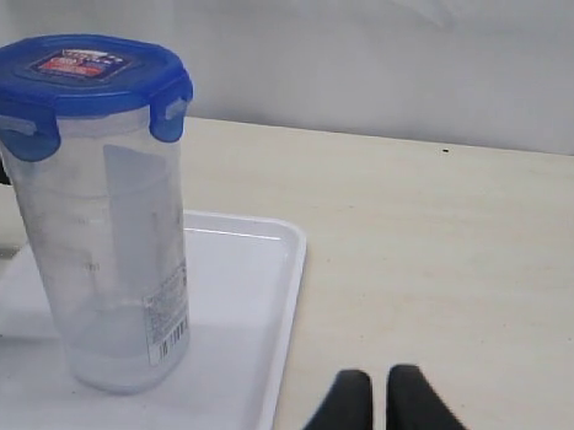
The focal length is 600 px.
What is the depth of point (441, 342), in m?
0.413
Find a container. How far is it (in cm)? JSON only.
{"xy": [84, 111], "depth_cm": 23.2}
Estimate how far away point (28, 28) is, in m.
0.615
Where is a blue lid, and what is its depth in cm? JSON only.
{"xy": [35, 80], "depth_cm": 23.6}
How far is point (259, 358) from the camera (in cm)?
38.4
